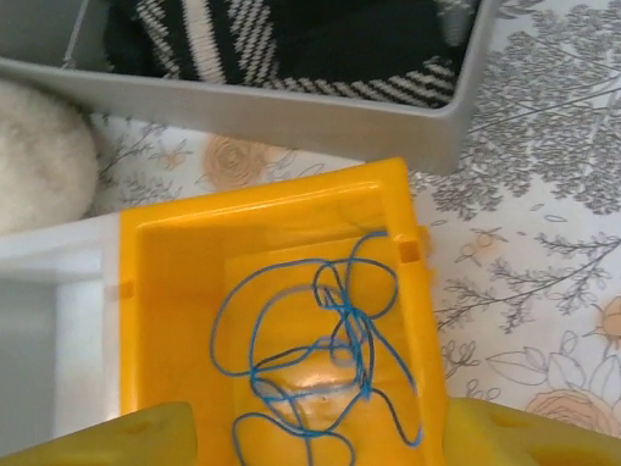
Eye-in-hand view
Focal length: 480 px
> I need to know which of the surface at <247, 381> and the yellow box at <151, 316> is farther from the camera.
the surface at <247, 381>
> Going by depth from the camera, is the surface at <94, 77> the nearer one relative to the surface at <121, 325>?
no
> Find the distance between the surface at <315, 15> and the camera.
around 20.0 cm
> For this image, is the camera closer to the surface at <423, 444> or not, when compared with the surface at <226, 218>?
yes
> Would the surface at <287, 378> be more than 20 cm from the camera in this shot?
yes
